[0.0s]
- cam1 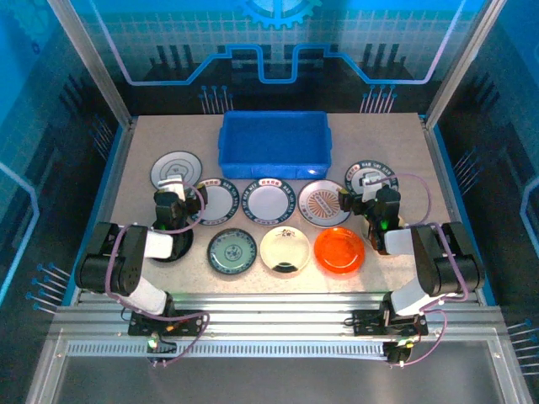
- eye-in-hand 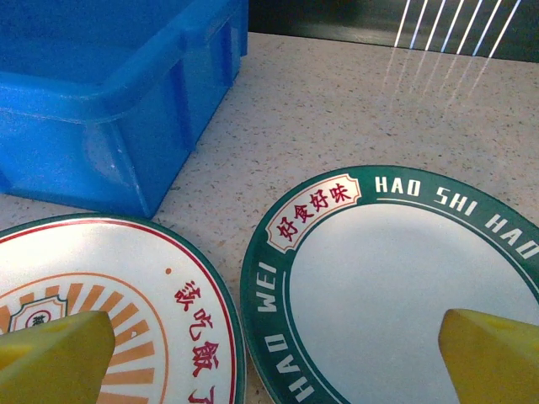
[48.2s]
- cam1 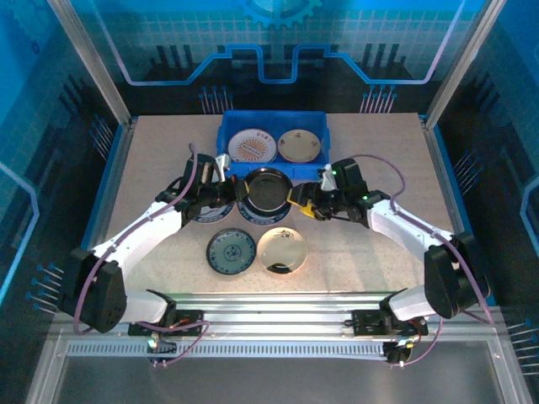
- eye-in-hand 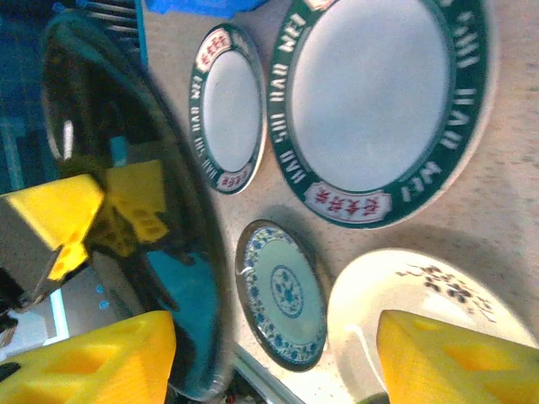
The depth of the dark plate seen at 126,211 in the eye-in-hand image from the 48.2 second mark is 0.156 m.
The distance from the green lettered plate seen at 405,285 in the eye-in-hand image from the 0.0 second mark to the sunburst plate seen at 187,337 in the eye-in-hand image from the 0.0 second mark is 0.121 m.
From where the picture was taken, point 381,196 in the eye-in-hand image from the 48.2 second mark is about 0.214 m away.
